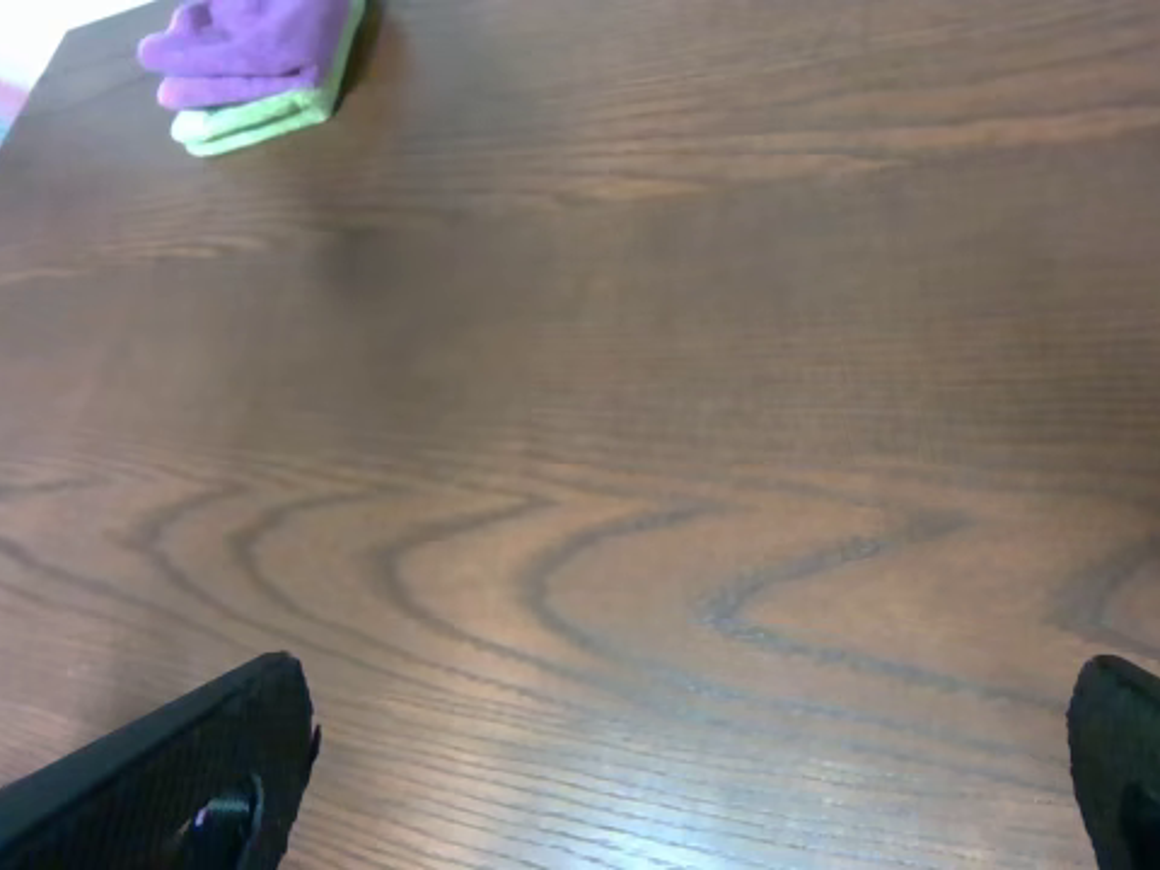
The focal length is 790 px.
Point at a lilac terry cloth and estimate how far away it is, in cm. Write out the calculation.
Location: (233, 37)
Edge pixels: (141, 44), (334, 44)
Size in pixels = 334 − 141 = 193 px
Actual size ≈ 14.6 cm
Distance from the camera = focal length × actual size / size in pixels = 790 × 14.6 / 193 = 59.8 cm
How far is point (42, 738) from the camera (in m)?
0.464
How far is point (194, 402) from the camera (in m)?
0.528
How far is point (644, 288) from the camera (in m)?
0.416
